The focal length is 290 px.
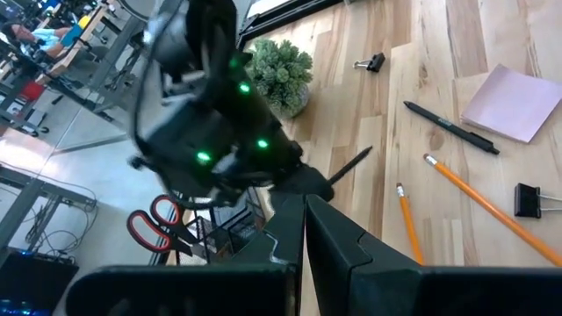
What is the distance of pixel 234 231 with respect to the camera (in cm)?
46.2

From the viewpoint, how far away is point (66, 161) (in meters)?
3.67

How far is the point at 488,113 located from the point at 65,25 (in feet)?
12.71

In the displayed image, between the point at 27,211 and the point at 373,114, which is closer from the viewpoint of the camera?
the point at 373,114

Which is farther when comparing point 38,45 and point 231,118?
point 38,45

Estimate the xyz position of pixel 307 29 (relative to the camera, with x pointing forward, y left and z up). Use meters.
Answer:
(0.672, -0.059, 0.311)

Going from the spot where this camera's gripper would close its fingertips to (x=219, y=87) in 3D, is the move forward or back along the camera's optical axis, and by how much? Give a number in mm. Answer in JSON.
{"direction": "forward", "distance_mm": 98}

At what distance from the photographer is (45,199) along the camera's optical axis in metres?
2.54

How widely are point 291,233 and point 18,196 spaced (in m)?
3.10

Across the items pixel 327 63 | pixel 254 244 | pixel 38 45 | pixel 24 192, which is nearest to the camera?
pixel 254 244

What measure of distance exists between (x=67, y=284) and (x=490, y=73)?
3.01m

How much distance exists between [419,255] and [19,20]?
4.24 meters

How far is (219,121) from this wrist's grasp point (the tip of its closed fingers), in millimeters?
133

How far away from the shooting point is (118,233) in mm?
2240

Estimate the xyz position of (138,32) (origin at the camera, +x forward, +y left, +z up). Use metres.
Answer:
(3.150, 1.615, 1.438)

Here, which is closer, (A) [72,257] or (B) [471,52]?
(B) [471,52]

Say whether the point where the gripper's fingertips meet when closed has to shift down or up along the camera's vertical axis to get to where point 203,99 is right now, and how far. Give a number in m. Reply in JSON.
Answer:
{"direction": "up", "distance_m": 0.063}

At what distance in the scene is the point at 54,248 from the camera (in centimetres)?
252.1

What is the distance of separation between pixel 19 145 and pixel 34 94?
0.88 m

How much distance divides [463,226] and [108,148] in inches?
141.68

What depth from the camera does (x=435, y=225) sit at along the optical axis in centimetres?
33.0

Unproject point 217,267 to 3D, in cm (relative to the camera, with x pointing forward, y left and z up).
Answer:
(3.6, 0.8, -1.4)

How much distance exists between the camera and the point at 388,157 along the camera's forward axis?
0.40m

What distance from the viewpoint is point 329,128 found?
48.9 centimetres

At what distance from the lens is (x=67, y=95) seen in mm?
3183

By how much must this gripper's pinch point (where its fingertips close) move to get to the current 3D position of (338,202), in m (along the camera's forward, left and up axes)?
(0.304, -0.071, -0.041)

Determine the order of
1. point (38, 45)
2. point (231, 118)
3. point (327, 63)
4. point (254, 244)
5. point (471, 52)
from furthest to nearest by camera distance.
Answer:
point (38, 45)
point (327, 63)
point (471, 52)
point (231, 118)
point (254, 244)
